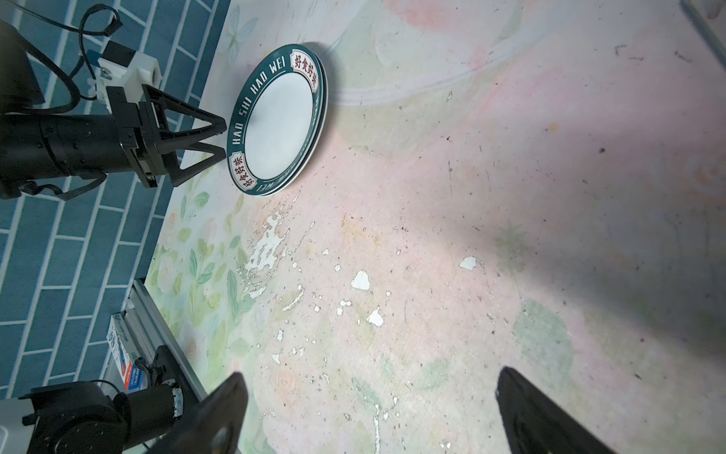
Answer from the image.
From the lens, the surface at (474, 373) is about 18.6 cm away.
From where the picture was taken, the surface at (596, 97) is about 16.9 cm away.
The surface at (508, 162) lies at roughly 19.1 cm from the camera.
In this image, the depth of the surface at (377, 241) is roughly 24.3 cm.
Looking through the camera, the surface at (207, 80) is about 53.4 cm away.
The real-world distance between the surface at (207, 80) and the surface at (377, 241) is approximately 55.1 cm.
